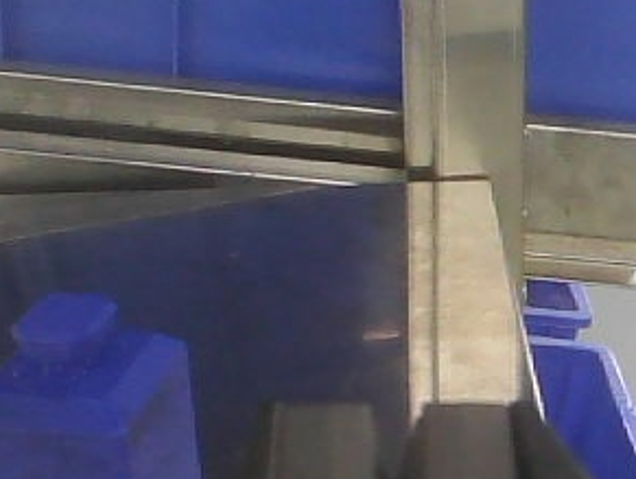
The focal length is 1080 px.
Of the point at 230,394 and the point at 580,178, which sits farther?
the point at 580,178

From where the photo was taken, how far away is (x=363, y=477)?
99mm

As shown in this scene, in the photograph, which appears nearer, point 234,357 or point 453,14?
point 234,357

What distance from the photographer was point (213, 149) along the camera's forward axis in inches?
24.15

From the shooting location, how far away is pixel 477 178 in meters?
0.587

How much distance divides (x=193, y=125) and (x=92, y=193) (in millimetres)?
71

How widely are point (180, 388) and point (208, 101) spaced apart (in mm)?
380

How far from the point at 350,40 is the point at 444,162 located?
10.4 centimetres

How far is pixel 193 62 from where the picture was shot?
0.643 metres

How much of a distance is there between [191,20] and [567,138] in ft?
0.749

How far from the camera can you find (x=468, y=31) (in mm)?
546

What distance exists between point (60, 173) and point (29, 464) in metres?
0.369

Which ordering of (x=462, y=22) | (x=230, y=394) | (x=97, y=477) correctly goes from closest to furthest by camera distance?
1. (x=97, y=477)
2. (x=230, y=394)
3. (x=462, y=22)

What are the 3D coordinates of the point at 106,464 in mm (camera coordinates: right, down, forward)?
(-45, 48, 240)

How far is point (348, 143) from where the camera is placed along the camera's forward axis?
602 mm

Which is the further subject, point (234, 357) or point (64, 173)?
point (64, 173)

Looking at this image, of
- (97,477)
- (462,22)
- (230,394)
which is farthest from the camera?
(462,22)

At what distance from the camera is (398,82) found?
0.628 m

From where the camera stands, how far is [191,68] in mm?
646

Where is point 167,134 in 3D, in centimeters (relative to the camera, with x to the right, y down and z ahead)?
(-8.6, -6.0, 62.7)

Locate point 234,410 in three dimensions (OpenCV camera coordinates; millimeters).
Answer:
(-29, 60, 390)

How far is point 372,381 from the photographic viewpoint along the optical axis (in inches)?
16.06

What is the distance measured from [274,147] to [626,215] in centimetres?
21.5
